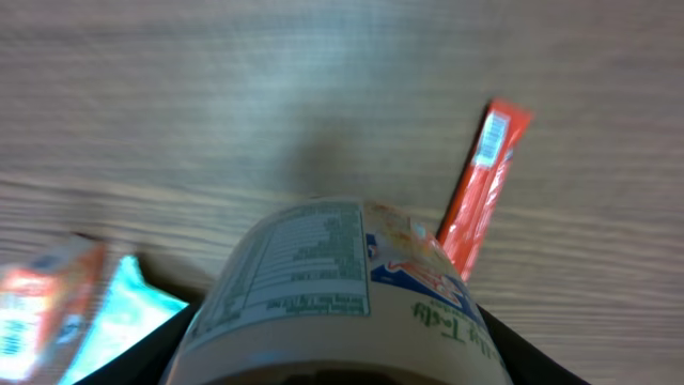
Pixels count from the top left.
Pixel (186, 209) sits 0.236 m from the camera.
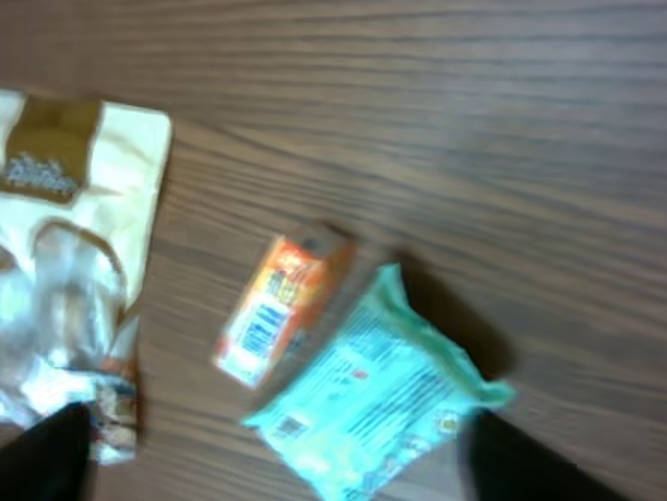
Pixel (622, 71) sits 0.205 m from the camera.
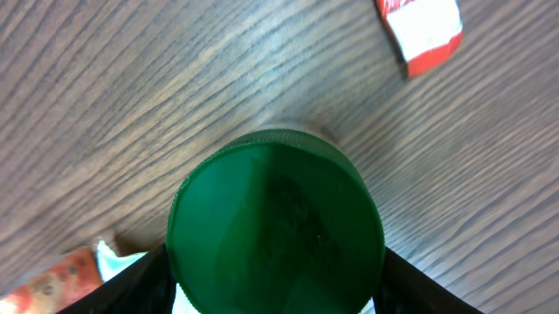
Pixel (17, 242) sits 0.189 m from the camera.
